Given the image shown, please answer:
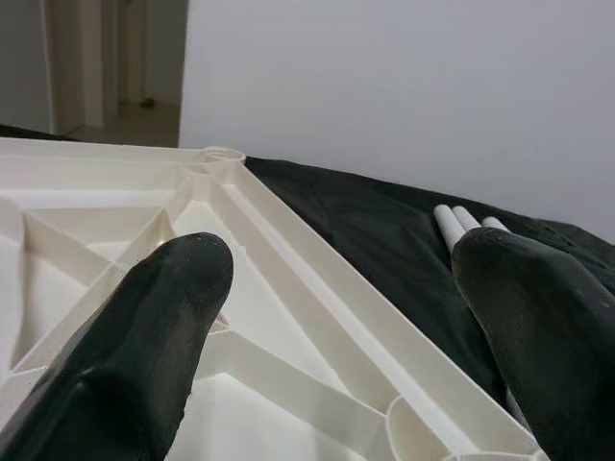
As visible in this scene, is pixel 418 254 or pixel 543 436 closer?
pixel 543 436

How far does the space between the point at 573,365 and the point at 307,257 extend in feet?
0.970

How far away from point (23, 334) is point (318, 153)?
0.482 meters

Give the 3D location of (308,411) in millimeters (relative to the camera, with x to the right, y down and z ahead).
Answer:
(-3, 102, 220)

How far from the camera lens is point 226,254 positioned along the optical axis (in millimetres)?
97

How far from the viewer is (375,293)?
0.954 feet

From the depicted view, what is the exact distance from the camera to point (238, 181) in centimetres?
47.1

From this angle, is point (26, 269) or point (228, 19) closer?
point (26, 269)

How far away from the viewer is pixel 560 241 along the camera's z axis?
69.4 centimetres

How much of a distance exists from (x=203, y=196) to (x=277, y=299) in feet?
0.600

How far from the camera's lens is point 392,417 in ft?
0.701

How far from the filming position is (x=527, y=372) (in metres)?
0.074

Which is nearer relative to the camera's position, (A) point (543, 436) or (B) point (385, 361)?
(A) point (543, 436)

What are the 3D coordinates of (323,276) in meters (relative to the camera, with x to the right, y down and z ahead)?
(0.008, 0.040, 0.336)

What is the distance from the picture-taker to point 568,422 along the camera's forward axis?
6.6 centimetres

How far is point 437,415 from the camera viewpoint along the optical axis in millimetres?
237

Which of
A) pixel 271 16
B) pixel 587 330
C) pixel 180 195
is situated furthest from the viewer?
pixel 271 16

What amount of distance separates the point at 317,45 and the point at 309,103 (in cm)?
8.0

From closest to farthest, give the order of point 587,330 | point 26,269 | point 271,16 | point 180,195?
point 587,330 < point 26,269 < point 180,195 < point 271,16

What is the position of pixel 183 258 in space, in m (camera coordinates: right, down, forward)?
(-0.026, 0.006, 0.079)

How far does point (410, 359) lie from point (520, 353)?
200mm

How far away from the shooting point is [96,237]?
0.319m
